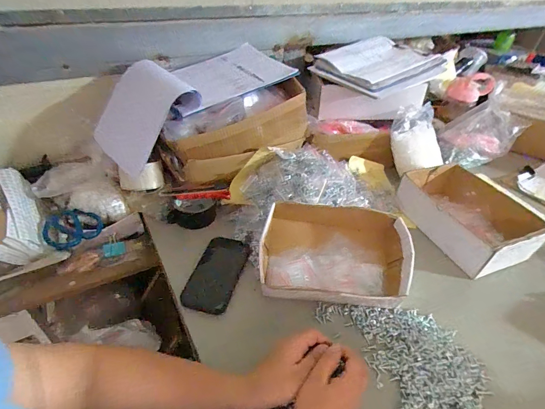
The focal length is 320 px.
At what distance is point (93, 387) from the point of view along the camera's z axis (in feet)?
1.17

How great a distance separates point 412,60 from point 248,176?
600 millimetres

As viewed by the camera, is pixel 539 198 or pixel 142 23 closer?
pixel 142 23

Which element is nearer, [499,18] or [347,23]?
[347,23]

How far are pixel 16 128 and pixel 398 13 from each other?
1261mm

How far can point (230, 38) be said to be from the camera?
917 millimetres

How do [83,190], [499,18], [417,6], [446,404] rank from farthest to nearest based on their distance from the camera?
[499,18]
[417,6]
[83,190]
[446,404]

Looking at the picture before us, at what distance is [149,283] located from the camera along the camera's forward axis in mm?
723

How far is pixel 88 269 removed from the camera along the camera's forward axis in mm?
679

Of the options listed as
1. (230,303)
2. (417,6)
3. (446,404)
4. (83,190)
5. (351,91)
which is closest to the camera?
(446,404)

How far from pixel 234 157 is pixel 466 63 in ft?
4.22

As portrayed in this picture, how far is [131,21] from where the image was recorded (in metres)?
0.73

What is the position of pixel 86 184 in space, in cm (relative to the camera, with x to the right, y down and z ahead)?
(-43.4, -4.6, 73.9)

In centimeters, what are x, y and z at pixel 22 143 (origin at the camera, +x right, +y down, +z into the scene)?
(-59.4, -14.5, 75.3)

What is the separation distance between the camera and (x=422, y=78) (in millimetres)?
869

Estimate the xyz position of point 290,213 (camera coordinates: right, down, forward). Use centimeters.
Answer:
(3.4, 1.7, 61.1)

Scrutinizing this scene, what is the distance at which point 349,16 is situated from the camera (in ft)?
3.48

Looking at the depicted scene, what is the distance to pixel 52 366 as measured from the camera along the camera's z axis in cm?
33.8

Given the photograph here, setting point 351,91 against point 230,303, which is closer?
point 230,303

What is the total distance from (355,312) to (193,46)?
2.620ft

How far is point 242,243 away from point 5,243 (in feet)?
1.47

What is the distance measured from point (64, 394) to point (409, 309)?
1.667ft

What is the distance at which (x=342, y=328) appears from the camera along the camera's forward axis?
20.57 inches
